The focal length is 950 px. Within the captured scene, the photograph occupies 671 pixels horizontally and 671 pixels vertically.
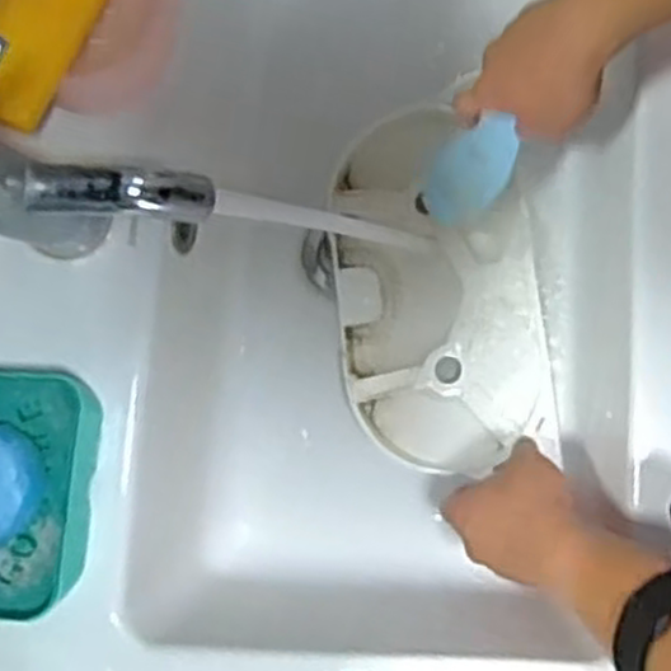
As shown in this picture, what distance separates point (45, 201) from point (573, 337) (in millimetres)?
370

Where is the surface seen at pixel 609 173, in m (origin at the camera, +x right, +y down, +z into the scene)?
(0.193, -0.114, 0.639)

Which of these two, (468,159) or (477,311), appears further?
(477,311)

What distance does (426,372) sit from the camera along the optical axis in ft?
2.314

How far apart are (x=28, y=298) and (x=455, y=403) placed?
298mm

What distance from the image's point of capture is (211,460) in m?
0.724

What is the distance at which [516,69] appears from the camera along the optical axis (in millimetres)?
551

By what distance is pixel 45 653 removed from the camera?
621mm

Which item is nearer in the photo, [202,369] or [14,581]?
[14,581]

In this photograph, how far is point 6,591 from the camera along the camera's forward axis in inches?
23.04

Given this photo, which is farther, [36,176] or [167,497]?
[167,497]

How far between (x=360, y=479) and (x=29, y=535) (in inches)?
9.04

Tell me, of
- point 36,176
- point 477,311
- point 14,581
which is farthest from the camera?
point 477,311

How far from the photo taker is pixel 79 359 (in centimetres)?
65.9

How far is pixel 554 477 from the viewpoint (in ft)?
1.974

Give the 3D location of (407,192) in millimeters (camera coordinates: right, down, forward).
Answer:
(56, -109, 712)

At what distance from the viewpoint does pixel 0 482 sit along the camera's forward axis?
1.883 feet

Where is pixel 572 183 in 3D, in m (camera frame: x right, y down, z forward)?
(0.174, -0.111, 0.670)

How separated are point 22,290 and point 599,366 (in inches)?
15.26

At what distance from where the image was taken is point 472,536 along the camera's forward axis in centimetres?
62.0

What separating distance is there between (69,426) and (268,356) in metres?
0.181

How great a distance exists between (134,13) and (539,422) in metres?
0.395

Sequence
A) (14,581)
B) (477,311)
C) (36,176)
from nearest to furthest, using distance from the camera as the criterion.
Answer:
(36,176) < (14,581) < (477,311)
